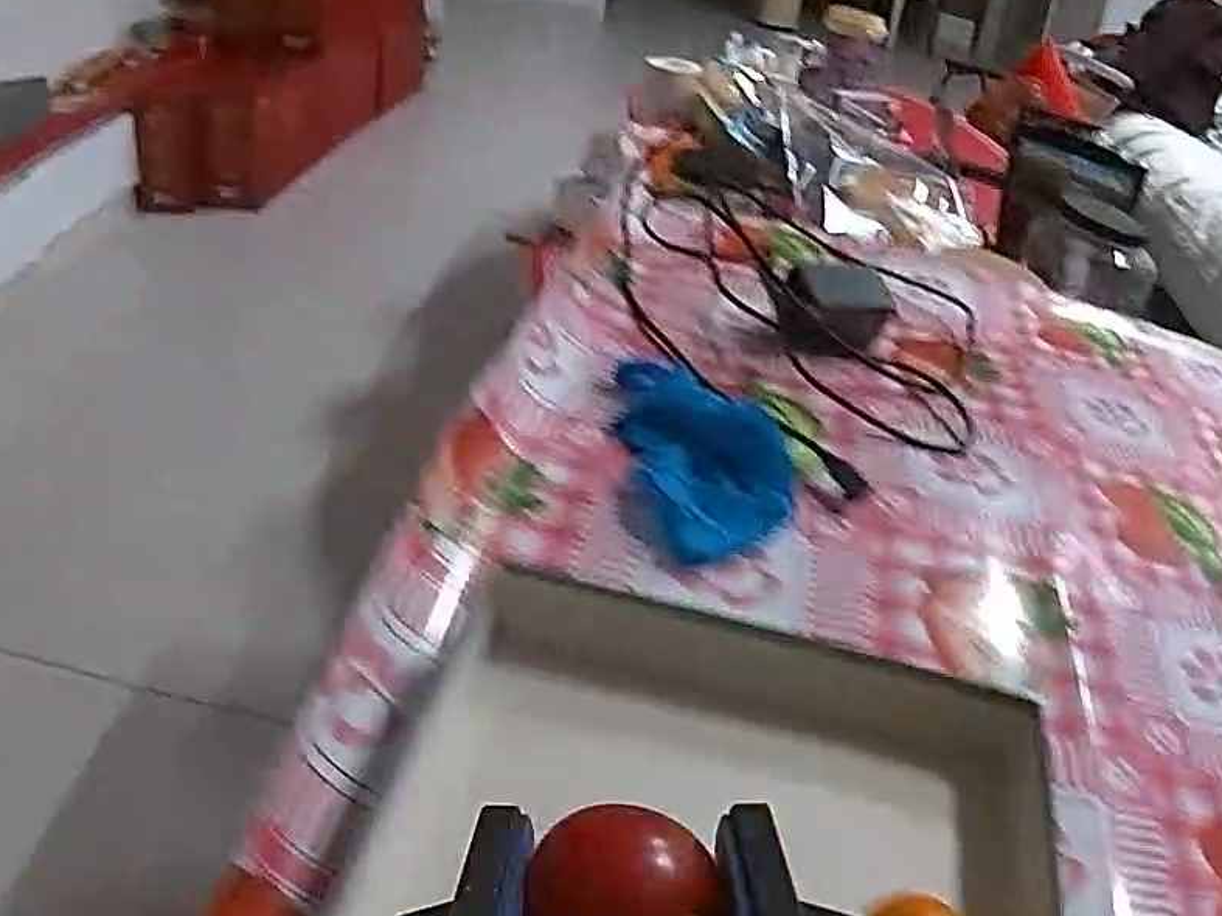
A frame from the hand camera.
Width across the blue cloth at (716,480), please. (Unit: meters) Approx. 0.071 meters
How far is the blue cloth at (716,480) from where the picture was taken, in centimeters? Approx. 43.9 centimeters
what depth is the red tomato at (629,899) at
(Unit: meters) Approx. 0.101 meters
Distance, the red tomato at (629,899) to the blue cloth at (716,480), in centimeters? Approx. 35.2 centimeters
